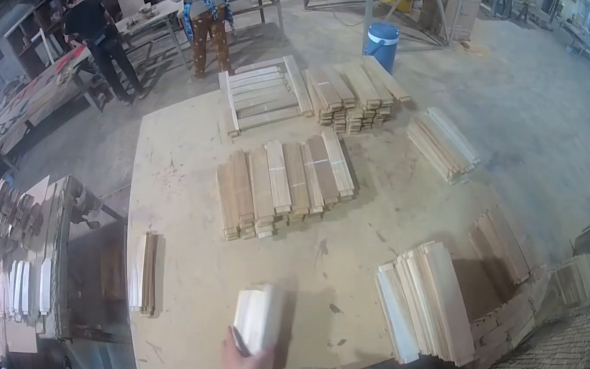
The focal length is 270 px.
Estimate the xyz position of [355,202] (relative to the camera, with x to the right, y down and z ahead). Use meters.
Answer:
(0.173, 0.049, 0.749)

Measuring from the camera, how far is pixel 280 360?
51.3cm

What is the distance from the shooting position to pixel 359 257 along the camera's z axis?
671 millimetres

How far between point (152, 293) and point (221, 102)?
2.449 feet

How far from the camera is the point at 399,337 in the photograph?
0.49 m

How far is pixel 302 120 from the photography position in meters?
0.92

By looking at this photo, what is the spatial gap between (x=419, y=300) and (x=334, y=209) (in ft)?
1.14

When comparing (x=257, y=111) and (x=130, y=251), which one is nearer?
(x=130, y=251)

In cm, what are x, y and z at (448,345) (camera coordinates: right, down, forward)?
(28.1, 28.2, 36.0)

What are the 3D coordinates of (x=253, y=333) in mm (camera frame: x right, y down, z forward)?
(-91, 316, 506)

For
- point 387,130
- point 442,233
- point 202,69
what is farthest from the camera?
point 202,69

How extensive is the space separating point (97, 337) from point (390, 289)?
1.28 meters

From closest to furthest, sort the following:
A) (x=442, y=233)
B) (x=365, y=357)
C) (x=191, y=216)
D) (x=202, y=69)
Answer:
1. (x=365, y=357)
2. (x=442, y=233)
3. (x=191, y=216)
4. (x=202, y=69)

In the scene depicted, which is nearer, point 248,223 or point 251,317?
point 251,317

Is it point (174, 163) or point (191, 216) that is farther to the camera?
point (174, 163)

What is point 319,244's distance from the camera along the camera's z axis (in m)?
0.70

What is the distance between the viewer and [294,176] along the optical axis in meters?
0.73

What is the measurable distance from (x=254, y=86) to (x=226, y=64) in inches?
67.69

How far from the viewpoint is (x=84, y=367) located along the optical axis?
1.06 metres

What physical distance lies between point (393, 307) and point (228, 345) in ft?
1.24

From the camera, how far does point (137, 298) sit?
59.4 cm

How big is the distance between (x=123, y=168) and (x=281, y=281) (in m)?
2.25

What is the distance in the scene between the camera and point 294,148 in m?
0.79
